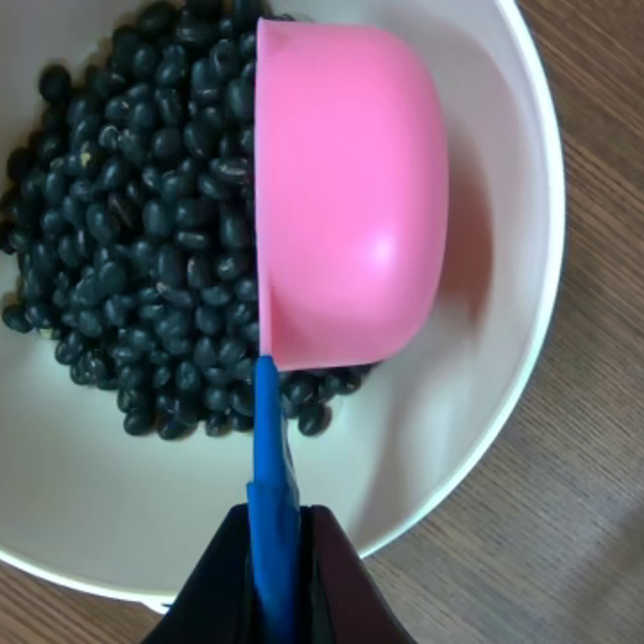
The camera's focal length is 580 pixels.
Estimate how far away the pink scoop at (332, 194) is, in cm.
11.6
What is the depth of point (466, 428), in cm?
12.8
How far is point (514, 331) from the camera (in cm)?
12.2
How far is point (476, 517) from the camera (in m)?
0.233
